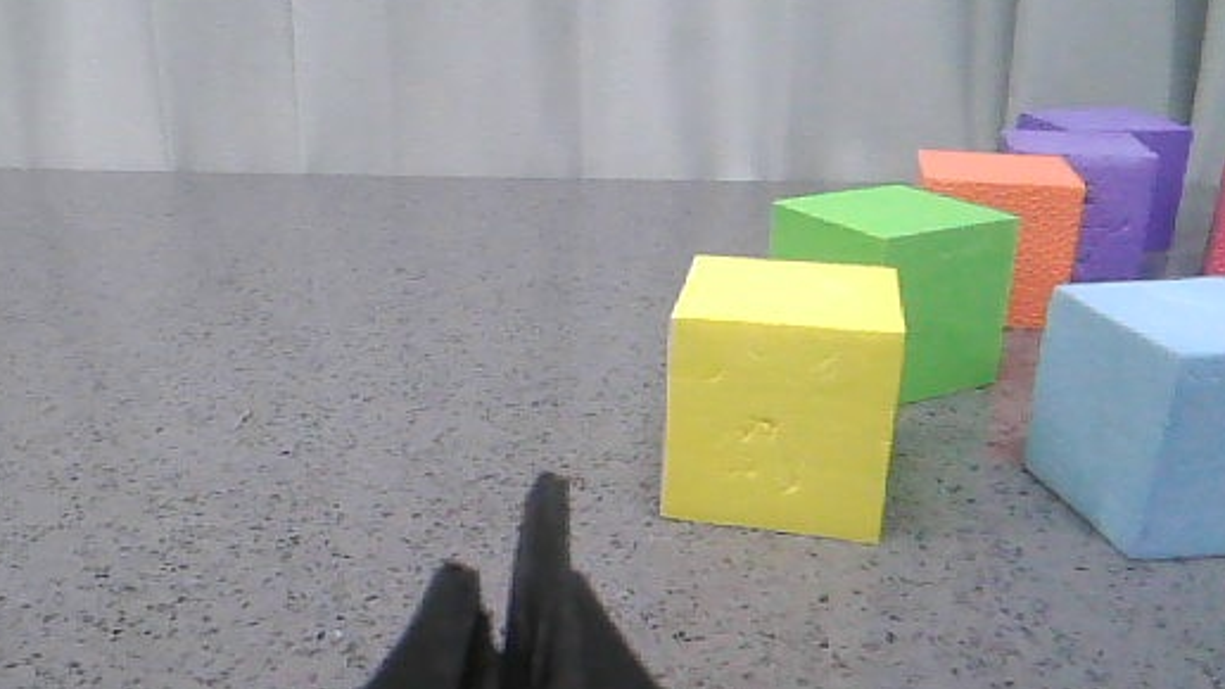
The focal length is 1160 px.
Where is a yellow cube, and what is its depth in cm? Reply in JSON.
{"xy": [786, 350], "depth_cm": 30.5}
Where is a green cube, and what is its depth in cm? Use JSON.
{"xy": [950, 248], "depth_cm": 39.4}
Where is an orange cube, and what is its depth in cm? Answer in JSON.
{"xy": [1033, 188], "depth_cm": 45.9}
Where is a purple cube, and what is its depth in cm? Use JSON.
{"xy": [1119, 167], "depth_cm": 50.9}
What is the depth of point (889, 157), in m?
0.741
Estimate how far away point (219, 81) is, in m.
0.758
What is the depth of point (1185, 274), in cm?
55.1
